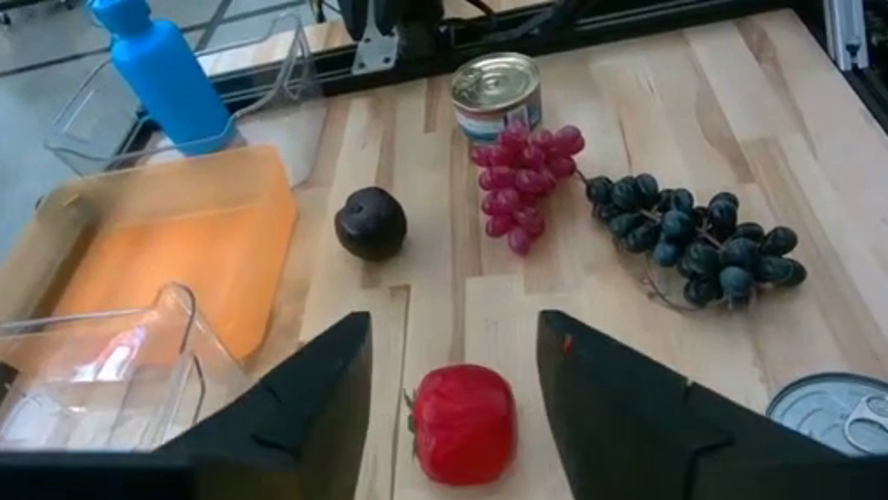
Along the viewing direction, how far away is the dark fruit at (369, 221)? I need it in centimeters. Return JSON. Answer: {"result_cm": 44.4}
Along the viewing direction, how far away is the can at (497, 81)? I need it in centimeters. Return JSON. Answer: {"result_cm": 52.4}
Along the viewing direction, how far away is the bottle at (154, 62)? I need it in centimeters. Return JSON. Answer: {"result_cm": 55.4}
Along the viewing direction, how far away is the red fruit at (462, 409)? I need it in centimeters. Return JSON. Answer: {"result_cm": 30.7}
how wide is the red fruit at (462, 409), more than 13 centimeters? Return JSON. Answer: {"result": false}
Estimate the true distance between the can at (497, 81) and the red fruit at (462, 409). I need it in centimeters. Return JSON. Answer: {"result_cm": 32.5}
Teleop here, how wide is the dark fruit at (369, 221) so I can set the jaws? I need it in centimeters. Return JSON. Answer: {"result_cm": 5.4}
